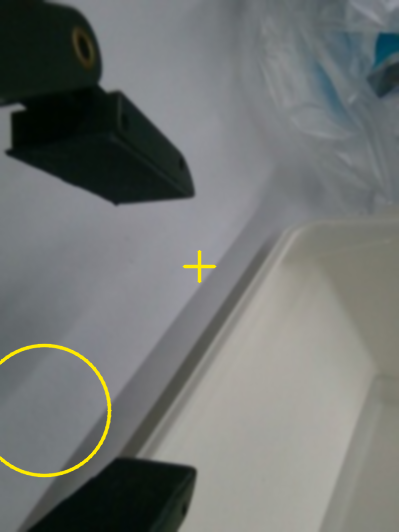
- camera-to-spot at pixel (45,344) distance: 13.5 cm
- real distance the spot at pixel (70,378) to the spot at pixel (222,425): 8.8 cm
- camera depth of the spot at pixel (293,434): 22.4 cm
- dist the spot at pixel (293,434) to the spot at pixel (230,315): 9.7 cm
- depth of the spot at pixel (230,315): 19.7 cm
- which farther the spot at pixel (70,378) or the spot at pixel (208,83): The spot at pixel (208,83)
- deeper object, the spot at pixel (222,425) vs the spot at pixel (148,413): The spot at pixel (222,425)
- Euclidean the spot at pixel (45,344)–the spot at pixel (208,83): 15.4 cm
